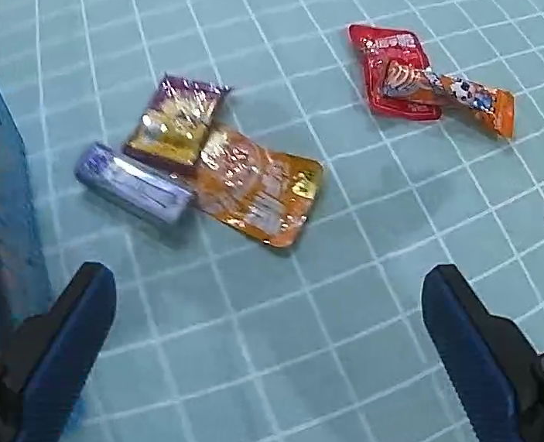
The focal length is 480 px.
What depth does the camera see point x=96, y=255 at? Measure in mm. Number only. 287
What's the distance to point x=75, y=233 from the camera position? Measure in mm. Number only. 292
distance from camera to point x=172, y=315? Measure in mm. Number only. 274
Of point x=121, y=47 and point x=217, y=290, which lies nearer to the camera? point x=217, y=290
